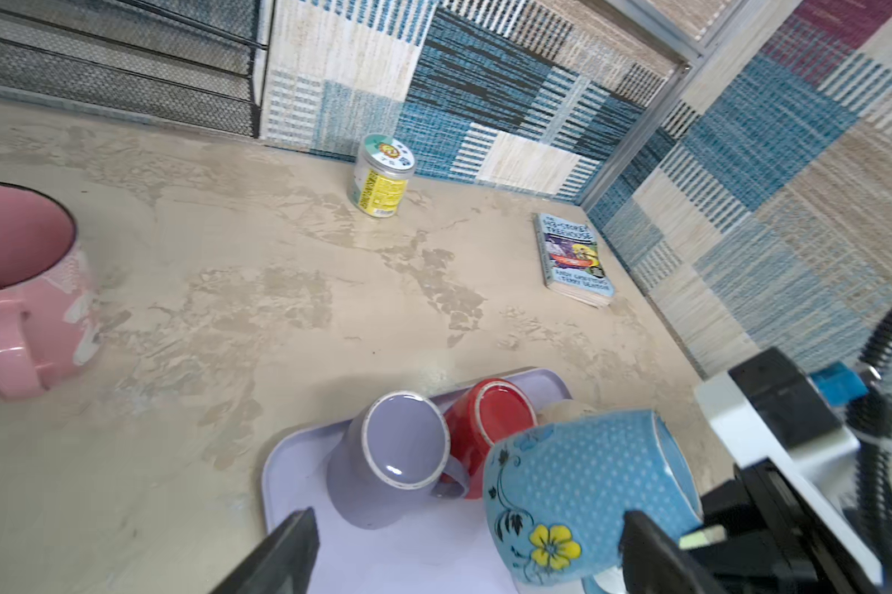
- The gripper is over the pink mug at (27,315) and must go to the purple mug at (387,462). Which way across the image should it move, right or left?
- right
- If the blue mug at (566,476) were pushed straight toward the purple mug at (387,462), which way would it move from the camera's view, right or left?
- left
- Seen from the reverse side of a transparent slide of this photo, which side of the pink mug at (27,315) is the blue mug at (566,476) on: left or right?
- left
